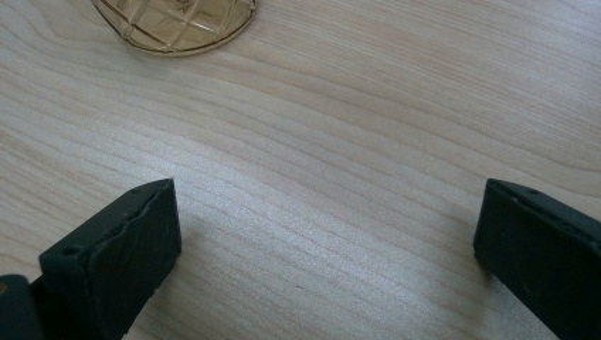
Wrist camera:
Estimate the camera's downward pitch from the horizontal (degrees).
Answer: 63
